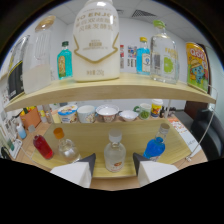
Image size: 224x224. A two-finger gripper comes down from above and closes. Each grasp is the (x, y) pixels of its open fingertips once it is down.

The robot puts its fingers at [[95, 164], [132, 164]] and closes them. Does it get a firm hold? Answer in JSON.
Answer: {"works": false, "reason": "misses"}

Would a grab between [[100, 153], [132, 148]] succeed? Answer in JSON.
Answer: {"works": true}

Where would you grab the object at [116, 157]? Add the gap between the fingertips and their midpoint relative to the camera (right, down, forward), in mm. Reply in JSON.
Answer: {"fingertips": [[98, 143], [131, 154]], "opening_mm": 58, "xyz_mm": [3, 57, 129]}

